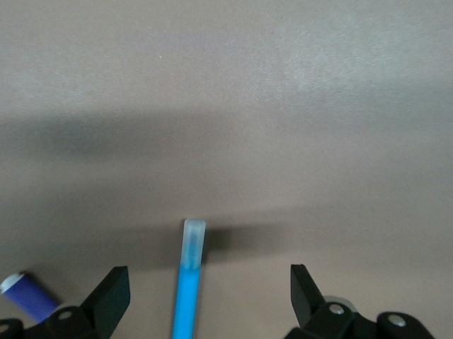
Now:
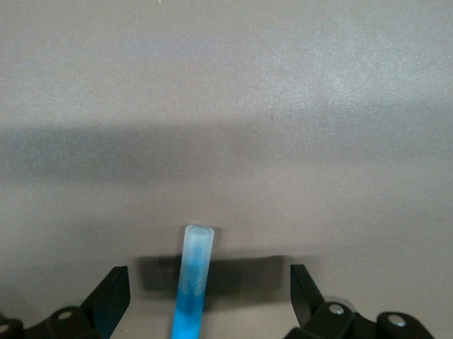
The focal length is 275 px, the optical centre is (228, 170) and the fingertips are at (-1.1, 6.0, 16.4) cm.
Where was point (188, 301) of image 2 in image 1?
[188, 273]
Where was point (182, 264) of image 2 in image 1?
[182, 246]
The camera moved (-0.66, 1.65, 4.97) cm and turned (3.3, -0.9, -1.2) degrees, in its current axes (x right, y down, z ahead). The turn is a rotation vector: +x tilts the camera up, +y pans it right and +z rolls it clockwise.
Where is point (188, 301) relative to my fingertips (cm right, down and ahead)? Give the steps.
Match in image 1: (188, 273)
Lens distortion: small, but the shift is too small to rely on once the turn is undone
Depth by eye ~ 14.5 cm
Right of the camera = (x - centre x) * depth / focal length = (188 - 228) * 14.5 / 275 = -2.1 cm
Down from the camera = (y - centre y) * depth / focal length = (301 - 170) * 14.5 / 275 = 6.9 cm
Offset = (right, down, depth) - fingertips = (-2.1, 6.9, 14.5) - (-1.1, 6.0, 16.4) = (-1.0, 0.9, -1.9) cm
Would closing now pinch that exact spot? yes
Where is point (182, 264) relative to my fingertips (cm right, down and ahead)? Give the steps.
Match in image 1: (182, 246)
Lens distortion: small
With the camera's turn undone = (182, 246) rotated by (-3.3, 0.9, 1.2) degrees = (184, 262)
Parallax in x = 184 - 182 = 2 px, too small to triangulate
Depth by eye ~ 14.6 cm
Right of the camera = (x - centre x) * depth / focal length = (182 - 228) * 14.6 / 275 = -2.4 cm
Down from the camera = (y - centre y) * depth / focal length = (264 - 170) * 14.6 / 275 = 5.0 cm
Offset = (right, down, depth) - fingertips = (-2.4, 5.0, 14.6) - (-1.1, 6.0, 16.4) = (-1.3, -1.0, -1.8) cm
Would closing now pinch that exact spot? maybe
